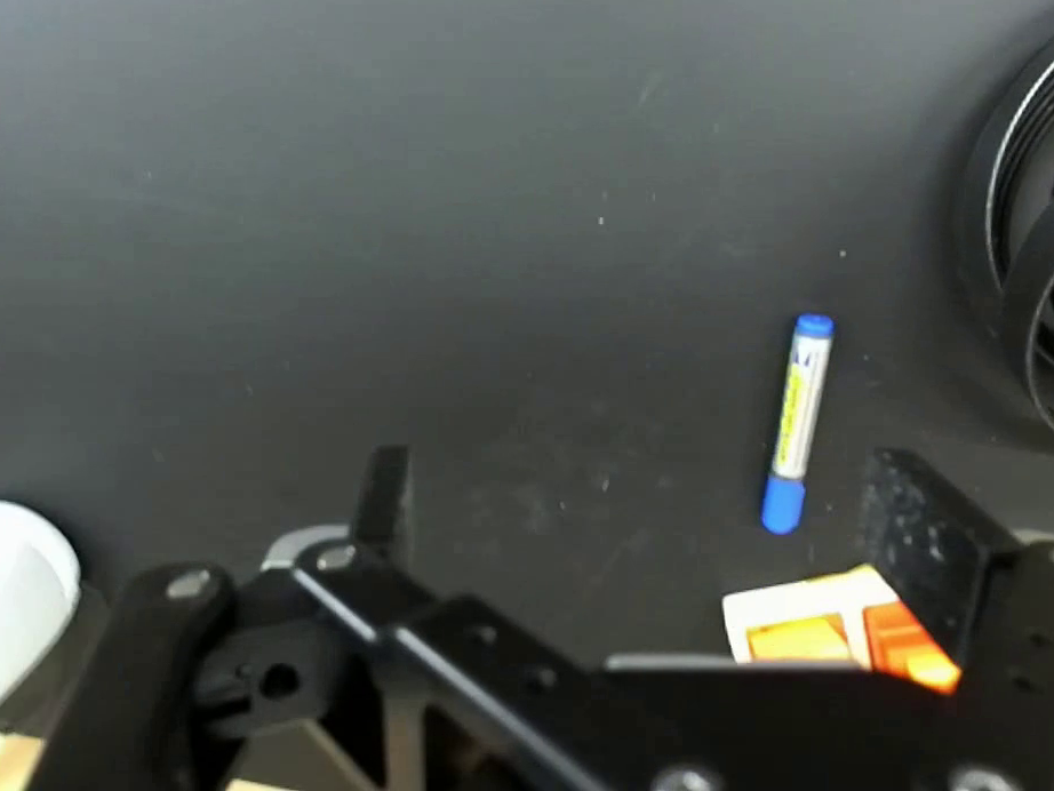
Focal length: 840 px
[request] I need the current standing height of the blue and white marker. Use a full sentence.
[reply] In this pose, the height of the blue and white marker is 0.8 in.
